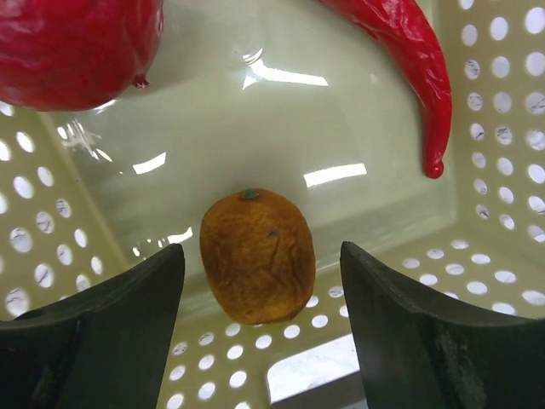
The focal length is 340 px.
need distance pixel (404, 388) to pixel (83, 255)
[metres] roughly 0.137 metres
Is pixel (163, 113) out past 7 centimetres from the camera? yes
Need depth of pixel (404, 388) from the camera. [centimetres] roughly 7.7 centimetres
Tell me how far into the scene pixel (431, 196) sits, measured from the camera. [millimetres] roughly 199 millimetres
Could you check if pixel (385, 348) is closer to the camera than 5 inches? yes
